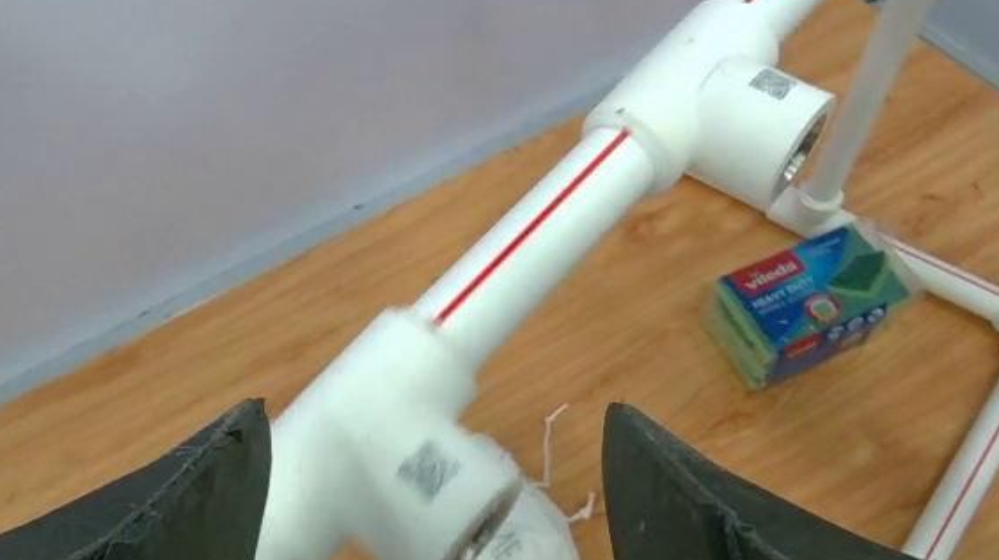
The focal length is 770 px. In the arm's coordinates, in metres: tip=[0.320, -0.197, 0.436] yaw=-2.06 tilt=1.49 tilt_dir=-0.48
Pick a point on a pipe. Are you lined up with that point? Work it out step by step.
Pipe: at (568, 211)
Going straight down, the gripper lands at: (452, 468)
Gap right in the picture ~ 0.032 m
Gap up in the picture ~ 0.074 m
Picture right, in the arm's axes = (cos(yaw), sin(yaw)) = (cos(-2.06), sin(-2.06)) = (-0.470, -0.883)
Picture up, in the arm's axes = (-sin(yaw), cos(yaw)) = (0.883, -0.470)
Move = gap right * picture right + gap up * picture up = 0.032 * (-0.470, -0.883) + 0.074 * (0.883, -0.470) = (0.050, -0.063) m
Target = tip + move = (0.320, -0.197) + (0.050, -0.063) = (0.370, -0.260) m
Length of the move = sqrt(0.050**2 + (-0.063)**2) = 0.080 m
Lined up (within 0.02 m)? 0.080 >= 0.02, so no
